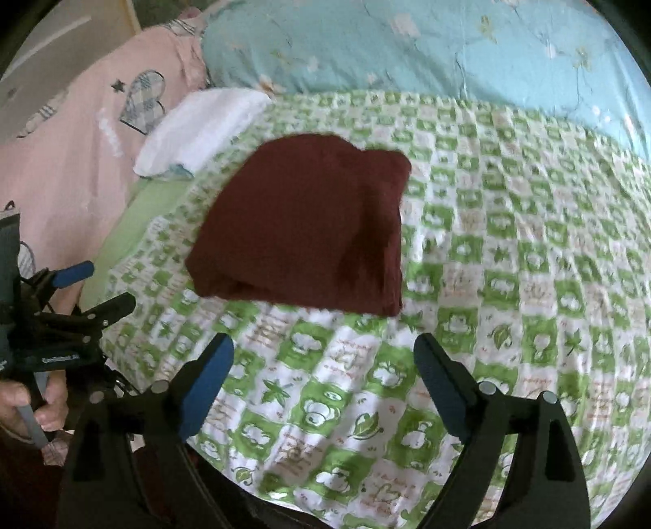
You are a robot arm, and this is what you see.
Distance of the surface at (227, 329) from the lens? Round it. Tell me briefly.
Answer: Close to 9 inches.
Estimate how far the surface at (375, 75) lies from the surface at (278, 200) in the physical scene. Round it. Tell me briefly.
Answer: approx 18 inches
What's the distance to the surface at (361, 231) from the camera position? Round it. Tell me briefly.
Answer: 9 inches.
